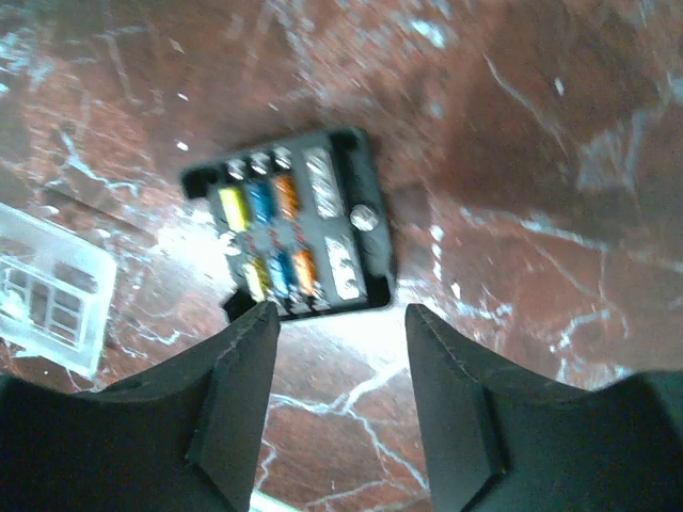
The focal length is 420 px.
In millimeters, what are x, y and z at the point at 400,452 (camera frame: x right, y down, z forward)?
(34, 117, 252)

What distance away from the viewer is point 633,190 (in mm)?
186

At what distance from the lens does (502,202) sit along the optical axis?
19.8 cm

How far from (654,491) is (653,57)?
7.80 inches

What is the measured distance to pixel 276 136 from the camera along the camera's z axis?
0.209m

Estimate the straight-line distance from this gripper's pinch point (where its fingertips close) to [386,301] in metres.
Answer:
0.053

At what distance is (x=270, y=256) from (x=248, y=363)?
10.2cm

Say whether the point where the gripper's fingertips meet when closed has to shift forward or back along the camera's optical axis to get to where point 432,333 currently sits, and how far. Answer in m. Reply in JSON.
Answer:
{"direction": "back", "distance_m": 0.040}

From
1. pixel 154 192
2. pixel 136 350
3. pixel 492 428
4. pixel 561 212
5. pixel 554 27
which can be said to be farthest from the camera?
pixel 136 350

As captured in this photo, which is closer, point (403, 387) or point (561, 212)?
point (561, 212)

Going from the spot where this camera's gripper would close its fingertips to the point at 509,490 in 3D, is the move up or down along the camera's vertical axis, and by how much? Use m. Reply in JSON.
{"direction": "down", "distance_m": 0.016}

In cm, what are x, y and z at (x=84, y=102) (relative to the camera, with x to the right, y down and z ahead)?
(-13.9, -8.4, 22.2)

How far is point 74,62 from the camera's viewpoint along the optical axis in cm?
21.7

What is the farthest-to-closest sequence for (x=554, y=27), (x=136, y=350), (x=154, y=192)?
(x=136, y=350) > (x=154, y=192) > (x=554, y=27)

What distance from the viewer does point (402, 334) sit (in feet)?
0.749

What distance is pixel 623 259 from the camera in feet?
0.642

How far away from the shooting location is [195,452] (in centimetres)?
6.7

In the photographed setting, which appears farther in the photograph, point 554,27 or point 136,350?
point 136,350

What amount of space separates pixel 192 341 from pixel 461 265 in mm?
165

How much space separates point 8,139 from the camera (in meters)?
0.238

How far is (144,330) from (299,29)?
0.195 metres

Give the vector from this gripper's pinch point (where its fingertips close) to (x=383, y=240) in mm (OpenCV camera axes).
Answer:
(24, -27, 51)

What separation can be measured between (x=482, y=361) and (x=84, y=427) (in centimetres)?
7.3

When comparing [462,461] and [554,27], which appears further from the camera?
[554,27]

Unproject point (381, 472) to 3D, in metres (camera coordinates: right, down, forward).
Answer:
(0.023, 0.132, 0.259)

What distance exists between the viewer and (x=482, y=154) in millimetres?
194

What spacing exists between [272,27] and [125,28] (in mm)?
77
